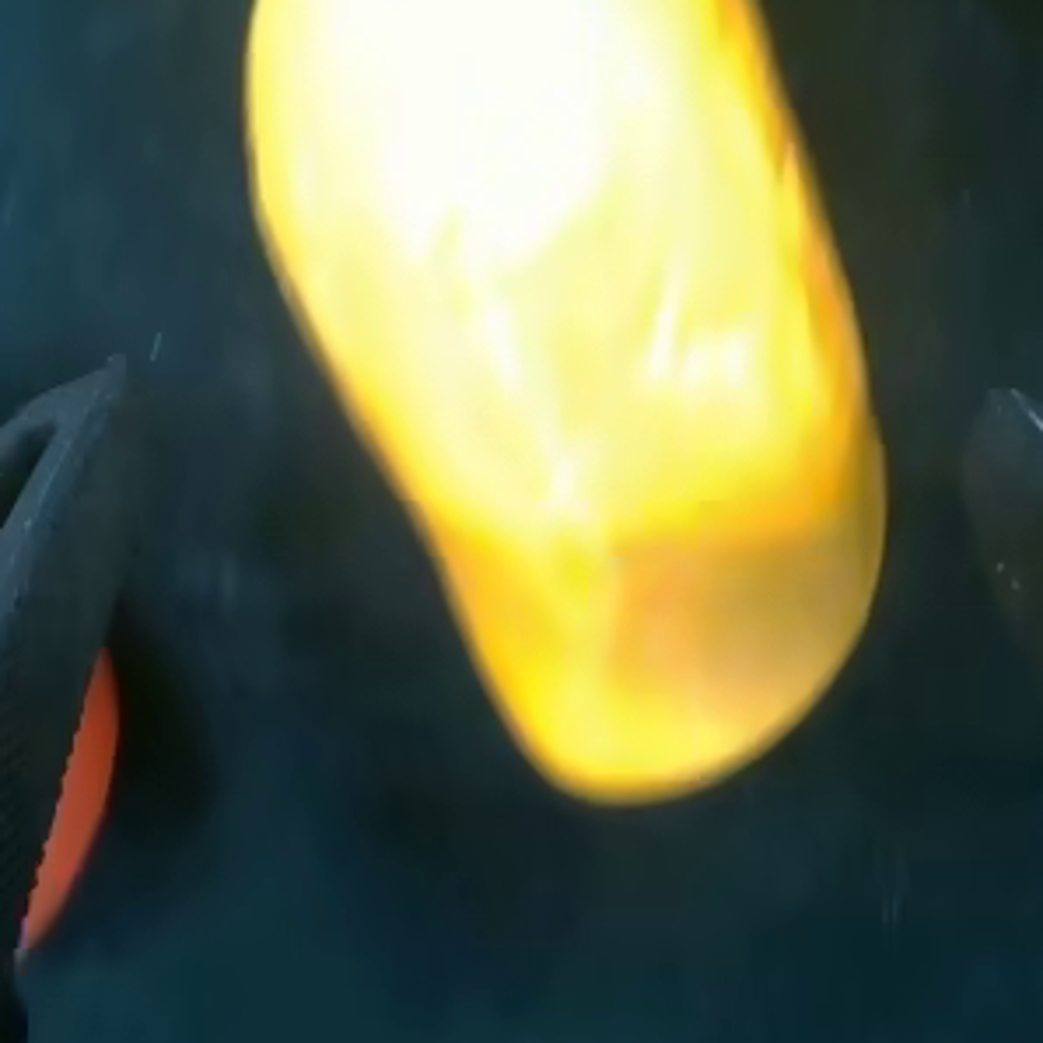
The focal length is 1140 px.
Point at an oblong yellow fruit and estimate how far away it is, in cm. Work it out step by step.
Pixel: (561, 285)
Opposite edges: (330, 370), (821, 217)
Span in pixels = sqrt((821 - 330)**2 + (370 - 217)**2) = 514 px
Real span ~ 5.4 cm
Depth = focal length * real span / span in pixels = 1140 * 5.4 / 514 = 12.0 cm
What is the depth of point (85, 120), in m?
0.15
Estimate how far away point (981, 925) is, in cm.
18.9
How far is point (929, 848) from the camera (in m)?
0.18
